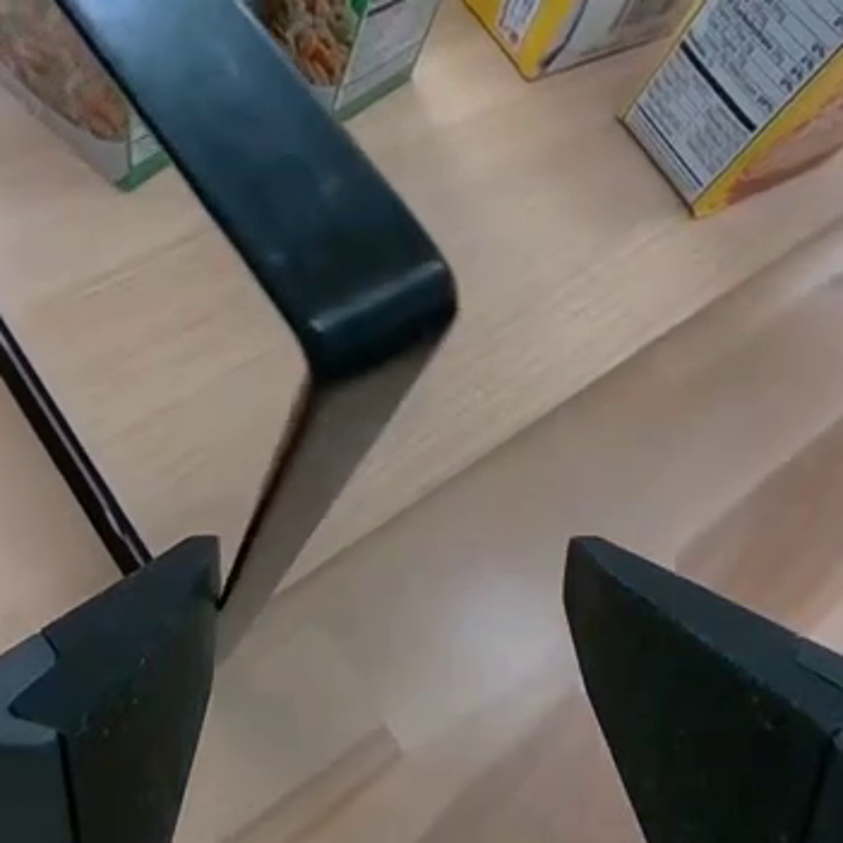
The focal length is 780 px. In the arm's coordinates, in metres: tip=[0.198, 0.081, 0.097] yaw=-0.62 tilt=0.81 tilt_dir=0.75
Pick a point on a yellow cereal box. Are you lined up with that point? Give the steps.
Yellow cereal box: pixel (786, 70)
Spot straight below the gripper: (290, 683)
Gap right in the image ~ 0.126 m
Gap up in the image ~ 0.161 m
Image right, in the arm's axes = (cos(yaw), sin(yaw)) = (cos(-0.62), sin(-0.62)) = (0.814, -0.581)
Image up, in the arm's axes = (-sin(yaw), cos(yaw)) = (0.581, 0.814)
Move = gap right * image right + gap up * image up = 0.126 * (0.814, -0.581) + 0.161 * (0.581, 0.814) = (0.196, 0.058) m
New position = tip + move = (0.198, 0.081) + (0.196, 0.058) = (0.394, 0.139) m
Length of the move = sqrt(0.196**2 + 0.058**2) = 0.204 m
Lined up (within 0.02 m)? 0.204 >= 0.02, so no
